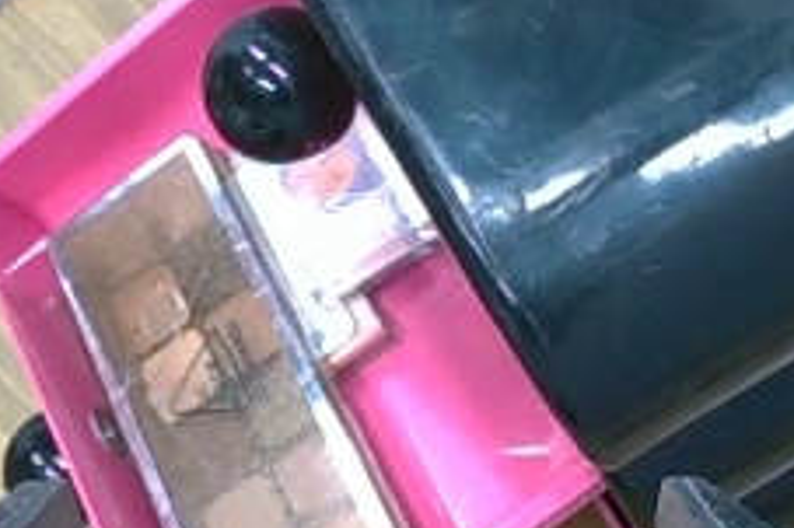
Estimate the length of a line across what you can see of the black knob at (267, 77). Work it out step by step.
True span ≈ 2.9 cm
Edges: (238, 19), (307, 157)
Apparent span = √((307 - 238)² + (157 - 19)²) = 154 px
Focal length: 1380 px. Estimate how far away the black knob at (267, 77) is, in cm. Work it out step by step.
Distance = focal length × true span / apparent span = 1380 × 2.9 / 154 = 26.0 cm
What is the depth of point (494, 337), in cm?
32.0
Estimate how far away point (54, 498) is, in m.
0.144
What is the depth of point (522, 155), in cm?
20.8
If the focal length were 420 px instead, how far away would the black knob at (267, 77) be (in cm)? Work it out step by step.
Distance = focal length × true span / apparent span = 420 × 2.9 / 154 = 7.9 cm
